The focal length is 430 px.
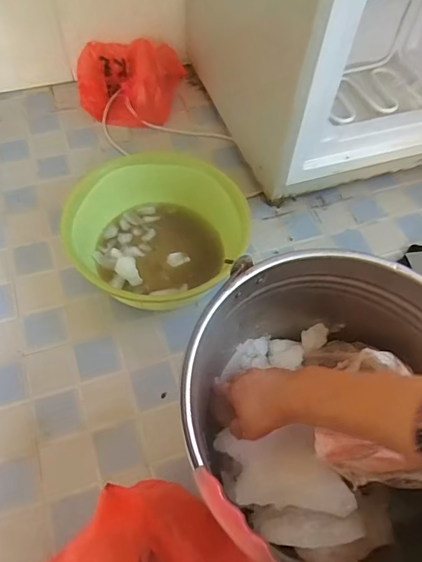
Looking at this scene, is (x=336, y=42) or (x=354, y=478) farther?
(x=336, y=42)

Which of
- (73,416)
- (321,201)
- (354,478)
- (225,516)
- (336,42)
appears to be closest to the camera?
(225,516)

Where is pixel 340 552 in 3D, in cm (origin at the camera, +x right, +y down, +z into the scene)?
(12.3, 25.7, 40.5)

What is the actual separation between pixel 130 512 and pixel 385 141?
0.82 meters

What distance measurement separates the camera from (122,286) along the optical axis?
2.415 feet

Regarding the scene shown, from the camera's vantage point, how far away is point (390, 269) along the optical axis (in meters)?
0.47

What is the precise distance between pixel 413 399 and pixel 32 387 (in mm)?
549

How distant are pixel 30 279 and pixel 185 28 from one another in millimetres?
709

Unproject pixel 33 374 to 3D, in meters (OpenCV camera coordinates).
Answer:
(-0.278, 0.146, 0.670)

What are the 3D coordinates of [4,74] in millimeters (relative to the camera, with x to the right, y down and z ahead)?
(-491, -491, 1017)

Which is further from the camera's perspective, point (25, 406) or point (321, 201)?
point (321, 201)

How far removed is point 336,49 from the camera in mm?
597

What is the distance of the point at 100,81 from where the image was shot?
0.97 m

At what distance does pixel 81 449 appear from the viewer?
624mm

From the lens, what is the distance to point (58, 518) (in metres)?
0.57

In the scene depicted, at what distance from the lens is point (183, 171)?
0.78 meters

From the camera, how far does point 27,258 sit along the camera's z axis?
0.78m

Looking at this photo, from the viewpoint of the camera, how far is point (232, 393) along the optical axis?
1.535 ft

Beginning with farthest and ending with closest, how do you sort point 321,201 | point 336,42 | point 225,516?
point 321,201 → point 336,42 → point 225,516

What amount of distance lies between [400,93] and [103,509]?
91.5 cm

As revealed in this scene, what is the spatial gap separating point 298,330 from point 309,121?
0.34 meters

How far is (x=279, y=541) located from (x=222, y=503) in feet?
0.36

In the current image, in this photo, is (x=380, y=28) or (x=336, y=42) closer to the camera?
(x=336, y=42)
